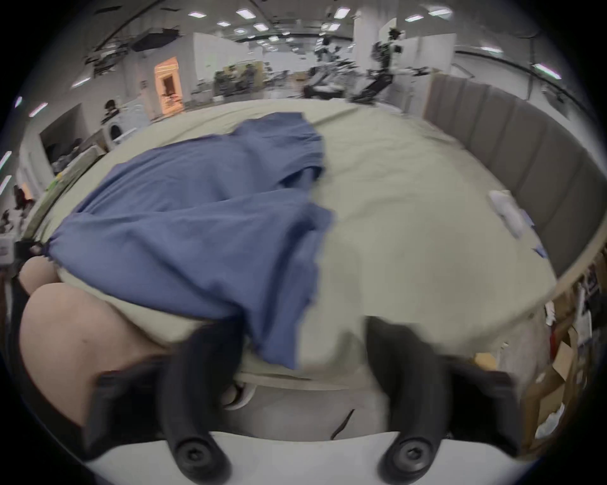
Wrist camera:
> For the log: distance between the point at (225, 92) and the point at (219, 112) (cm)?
658.6
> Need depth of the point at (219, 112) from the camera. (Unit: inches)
20.3
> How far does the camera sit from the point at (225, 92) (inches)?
173.6
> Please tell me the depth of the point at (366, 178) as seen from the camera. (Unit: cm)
21.0
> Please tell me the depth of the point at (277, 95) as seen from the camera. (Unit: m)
3.570
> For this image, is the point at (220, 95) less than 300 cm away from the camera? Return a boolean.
false
